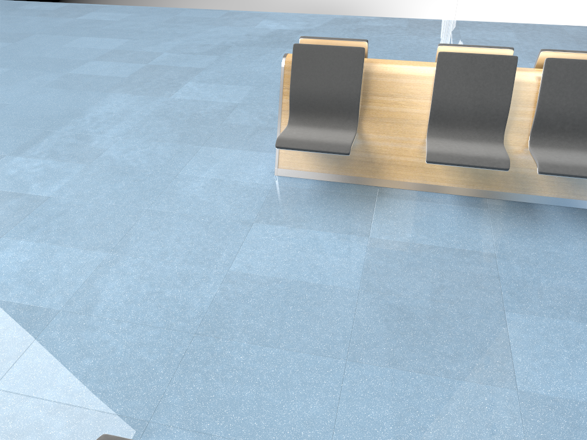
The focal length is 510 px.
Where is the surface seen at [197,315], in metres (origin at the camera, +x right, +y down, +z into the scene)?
(-0.48, 0.48, 2.57)

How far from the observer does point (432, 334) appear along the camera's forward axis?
8.05 ft

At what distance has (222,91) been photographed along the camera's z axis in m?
5.26

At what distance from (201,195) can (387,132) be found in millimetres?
1369

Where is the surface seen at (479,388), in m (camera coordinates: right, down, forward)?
(0.80, 0.73, 2.19)

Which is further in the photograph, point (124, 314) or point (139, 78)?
point (139, 78)

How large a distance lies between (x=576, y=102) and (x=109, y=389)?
3.11m

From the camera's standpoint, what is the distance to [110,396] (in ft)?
7.12

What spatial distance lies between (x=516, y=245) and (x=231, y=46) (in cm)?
487

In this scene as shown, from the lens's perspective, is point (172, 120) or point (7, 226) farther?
point (172, 120)

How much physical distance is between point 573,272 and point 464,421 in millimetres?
1268

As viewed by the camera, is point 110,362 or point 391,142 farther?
point 391,142

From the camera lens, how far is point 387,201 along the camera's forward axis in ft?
11.3

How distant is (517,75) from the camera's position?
329 cm

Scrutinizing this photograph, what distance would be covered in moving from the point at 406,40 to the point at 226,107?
3215 mm

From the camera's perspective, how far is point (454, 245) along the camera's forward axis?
305 cm

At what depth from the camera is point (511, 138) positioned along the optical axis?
3.37 m

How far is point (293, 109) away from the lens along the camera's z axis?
359cm

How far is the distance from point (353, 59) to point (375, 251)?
1333 millimetres

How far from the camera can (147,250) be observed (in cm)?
302

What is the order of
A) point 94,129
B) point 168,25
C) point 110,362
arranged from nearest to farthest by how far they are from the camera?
point 110,362 → point 94,129 → point 168,25

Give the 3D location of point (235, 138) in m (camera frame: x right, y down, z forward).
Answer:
(-0.49, -0.69, 4.31)

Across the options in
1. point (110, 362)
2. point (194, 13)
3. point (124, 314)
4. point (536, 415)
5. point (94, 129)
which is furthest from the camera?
point (194, 13)
